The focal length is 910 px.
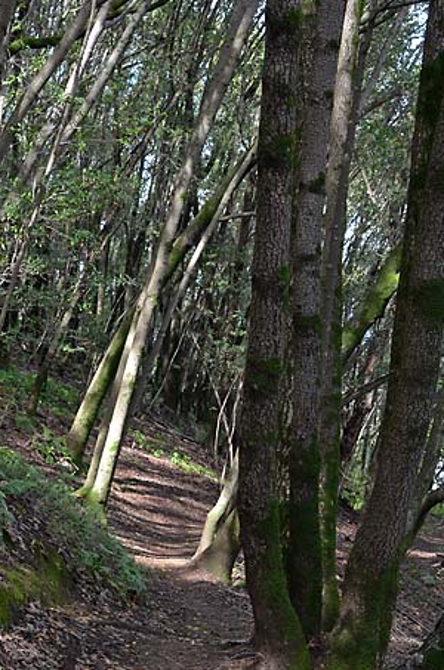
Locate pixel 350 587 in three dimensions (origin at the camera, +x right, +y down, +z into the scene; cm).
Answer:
(112, 221, 783)

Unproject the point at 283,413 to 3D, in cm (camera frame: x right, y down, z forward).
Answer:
(53, 67, 779)

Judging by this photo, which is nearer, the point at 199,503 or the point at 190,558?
the point at 190,558

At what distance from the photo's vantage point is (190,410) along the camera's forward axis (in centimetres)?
3284

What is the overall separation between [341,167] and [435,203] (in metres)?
1.88

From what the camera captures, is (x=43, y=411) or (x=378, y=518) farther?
(x=43, y=411)

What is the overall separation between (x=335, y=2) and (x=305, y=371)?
3.25m

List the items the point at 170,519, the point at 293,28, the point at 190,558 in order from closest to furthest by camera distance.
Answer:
the point at 293,28
the point at 190,558
the point at 170,519

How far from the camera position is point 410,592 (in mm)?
22845

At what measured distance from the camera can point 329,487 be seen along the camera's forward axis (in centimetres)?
849

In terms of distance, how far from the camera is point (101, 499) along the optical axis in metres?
13.2

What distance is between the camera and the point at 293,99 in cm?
651

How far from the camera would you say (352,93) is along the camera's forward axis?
9504 millimetres

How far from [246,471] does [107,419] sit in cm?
725

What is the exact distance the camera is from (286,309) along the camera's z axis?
6735mm

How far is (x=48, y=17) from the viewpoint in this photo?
1742cm

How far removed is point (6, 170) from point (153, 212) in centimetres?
855

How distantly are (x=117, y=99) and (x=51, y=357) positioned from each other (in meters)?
5.65

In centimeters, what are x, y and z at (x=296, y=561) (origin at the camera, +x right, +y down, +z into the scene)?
(64, 195, 772)

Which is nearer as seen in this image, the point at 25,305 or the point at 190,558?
the point at 190,558

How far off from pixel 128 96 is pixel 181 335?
9436 mm

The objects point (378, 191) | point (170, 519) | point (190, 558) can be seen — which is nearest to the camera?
point (190, 558)

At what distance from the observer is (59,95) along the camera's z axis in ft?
42.4
